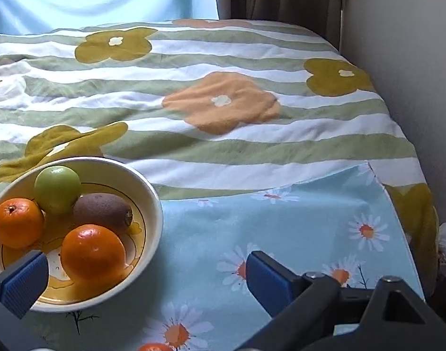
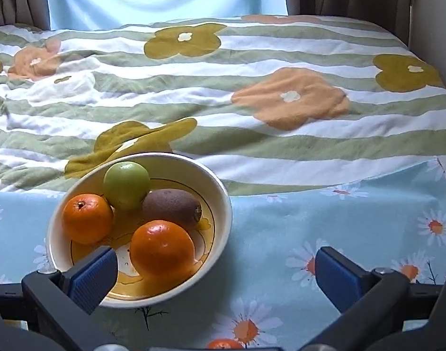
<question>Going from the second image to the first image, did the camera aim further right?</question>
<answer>yes</answer>
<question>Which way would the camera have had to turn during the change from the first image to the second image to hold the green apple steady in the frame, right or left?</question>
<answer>right</answer>
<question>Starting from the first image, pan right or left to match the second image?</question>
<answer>left</answer>
